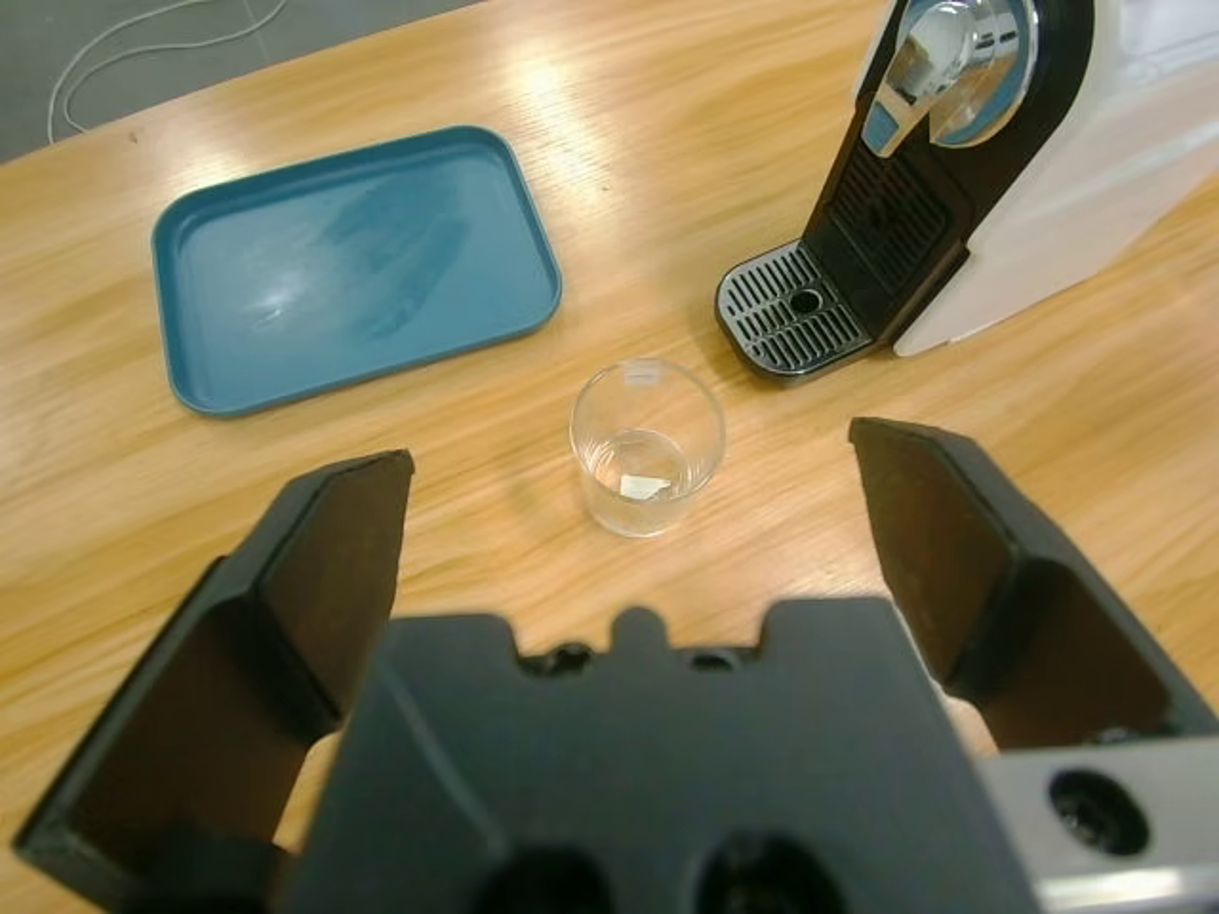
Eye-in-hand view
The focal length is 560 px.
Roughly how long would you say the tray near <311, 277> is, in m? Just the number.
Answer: 0.241
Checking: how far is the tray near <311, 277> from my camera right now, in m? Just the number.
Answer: 0.362
